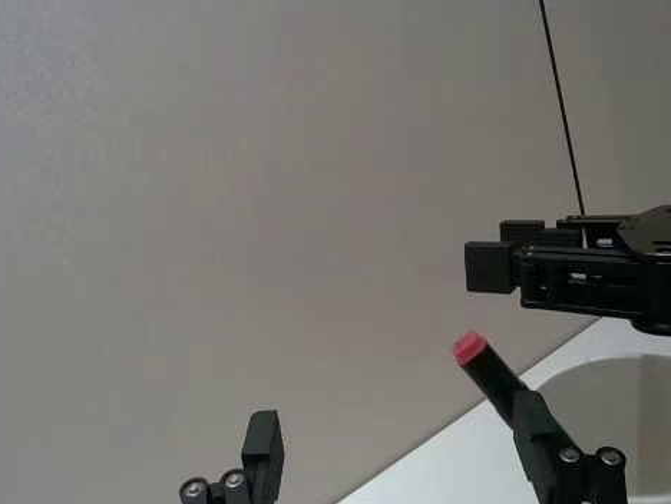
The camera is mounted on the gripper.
depth check: the surface at column 660, row 299 vs the surface at column 340, row 338, which is farther
=> The surface at column 340, row 338.
Checking: how far is the surface at column 264, row 58 from my camera right now?
=> 12.9 inches.
Tell me the distance between the camera and the surface at column 356, row 217.
=> 14.5 inches.
what depth is the surface at column 129, row 17 at
=> 11.6 inches.
how far away is the surface at column 660, row 299 from the surface at column 129, row 17
=> 10.9 inches.
What's the spatial distance between the surface at column 17, row 111 and the surface at column 340, row 338?
=> 8.7 inches.
